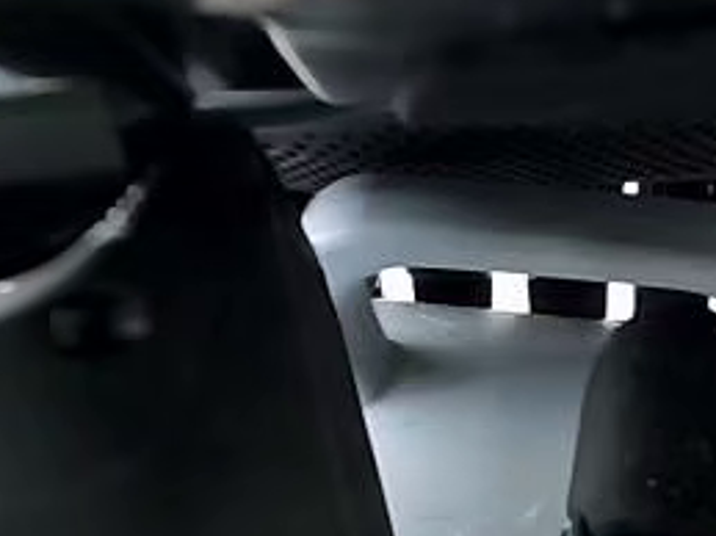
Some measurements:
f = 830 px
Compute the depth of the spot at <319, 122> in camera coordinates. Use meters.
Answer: About 0.077 meters.
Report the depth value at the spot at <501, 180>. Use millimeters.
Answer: It's 90 millimeters away.
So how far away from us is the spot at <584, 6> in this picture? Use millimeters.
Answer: Maybe 54 millimeters.
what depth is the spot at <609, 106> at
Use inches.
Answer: 2.6 inches from the camera.
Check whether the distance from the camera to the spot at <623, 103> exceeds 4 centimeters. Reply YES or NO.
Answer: YES.
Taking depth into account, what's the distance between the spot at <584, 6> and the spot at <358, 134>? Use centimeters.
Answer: Roughly 3.3 centimeters.
